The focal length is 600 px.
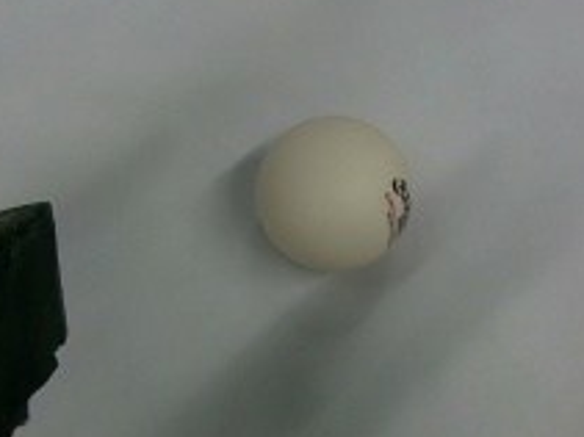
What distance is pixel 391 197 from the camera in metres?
0.141

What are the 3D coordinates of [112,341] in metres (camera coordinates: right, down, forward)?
(-0.049, 0.034, 0.166)

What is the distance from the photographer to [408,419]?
162 mm

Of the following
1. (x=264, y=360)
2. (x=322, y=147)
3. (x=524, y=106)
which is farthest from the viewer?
(x=524, y=106)

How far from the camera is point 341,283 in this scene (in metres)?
0.171

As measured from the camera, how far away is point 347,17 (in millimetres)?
193

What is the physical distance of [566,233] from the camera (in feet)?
0.576

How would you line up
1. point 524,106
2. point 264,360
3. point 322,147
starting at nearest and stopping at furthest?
point 322,147
point 264,360
point 524,106

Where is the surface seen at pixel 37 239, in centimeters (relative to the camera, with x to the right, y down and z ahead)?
(-3.4, 0.3, 8.1)

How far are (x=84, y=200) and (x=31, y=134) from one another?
27 mm

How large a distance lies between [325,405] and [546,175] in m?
0.095

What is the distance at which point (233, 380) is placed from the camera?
0.536ft

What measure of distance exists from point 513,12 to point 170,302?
0.143m

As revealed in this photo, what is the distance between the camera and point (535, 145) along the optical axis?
0.183 metres

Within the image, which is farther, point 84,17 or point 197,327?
point 84,17

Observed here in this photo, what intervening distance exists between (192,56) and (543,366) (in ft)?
0.455

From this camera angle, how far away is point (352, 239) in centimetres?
14.2

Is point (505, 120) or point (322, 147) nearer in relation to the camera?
point (322, 147)

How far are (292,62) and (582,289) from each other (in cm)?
11.0

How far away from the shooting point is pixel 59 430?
0.159 meters

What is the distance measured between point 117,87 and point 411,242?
101 millimetres

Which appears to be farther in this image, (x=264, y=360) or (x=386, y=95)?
(x=386, y=95)

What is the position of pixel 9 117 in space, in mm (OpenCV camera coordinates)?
(-85, -31, 182)
